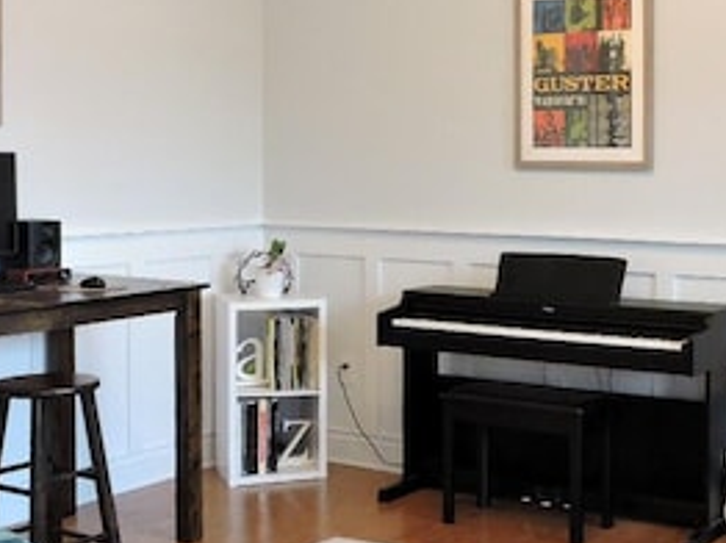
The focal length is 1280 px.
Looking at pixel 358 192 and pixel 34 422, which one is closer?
pixel 34 422

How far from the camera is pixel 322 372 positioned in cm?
518

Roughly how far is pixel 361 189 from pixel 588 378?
4.29ft

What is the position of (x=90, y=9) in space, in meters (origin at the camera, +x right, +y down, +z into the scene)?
(-0.99, -0.97, 4.92)

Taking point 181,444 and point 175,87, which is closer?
point 181,444

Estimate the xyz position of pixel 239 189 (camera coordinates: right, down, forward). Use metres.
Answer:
(-0.51, -0.35, 5.63)

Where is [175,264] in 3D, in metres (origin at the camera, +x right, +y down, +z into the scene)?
(-0.73, -0.03, 5.34)

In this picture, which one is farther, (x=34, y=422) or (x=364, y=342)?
(x=364, y=342)

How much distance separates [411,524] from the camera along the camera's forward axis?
4573 mm

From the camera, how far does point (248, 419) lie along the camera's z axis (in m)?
5.19

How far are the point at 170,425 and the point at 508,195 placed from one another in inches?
64.7

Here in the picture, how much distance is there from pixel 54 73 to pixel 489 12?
1.62m

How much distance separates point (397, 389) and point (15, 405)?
4.73 feet

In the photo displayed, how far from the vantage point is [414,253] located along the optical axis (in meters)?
5.27

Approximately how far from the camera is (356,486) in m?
5.12

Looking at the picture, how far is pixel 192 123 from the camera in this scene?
5371 millimetres

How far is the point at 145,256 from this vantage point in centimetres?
519

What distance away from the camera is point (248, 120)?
5631 mm

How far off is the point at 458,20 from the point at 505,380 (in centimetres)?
143

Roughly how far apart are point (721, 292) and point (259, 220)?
7.08ft

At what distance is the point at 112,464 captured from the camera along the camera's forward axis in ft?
16.7
